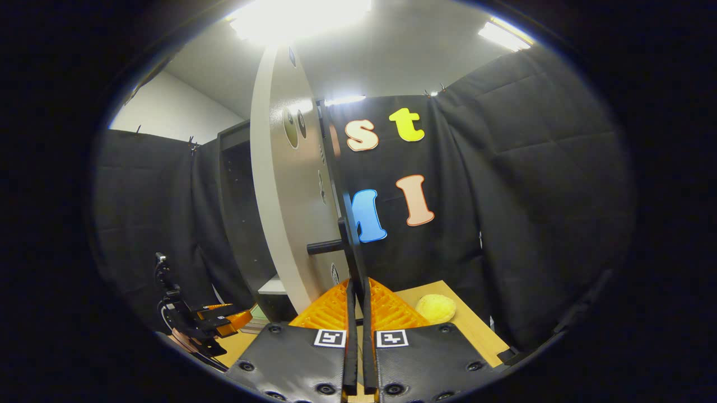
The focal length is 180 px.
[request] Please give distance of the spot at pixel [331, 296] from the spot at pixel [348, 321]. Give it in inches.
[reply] 1.2in
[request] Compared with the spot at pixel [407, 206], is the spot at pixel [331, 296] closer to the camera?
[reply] yes
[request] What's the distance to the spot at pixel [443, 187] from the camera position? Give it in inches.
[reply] 35.1in
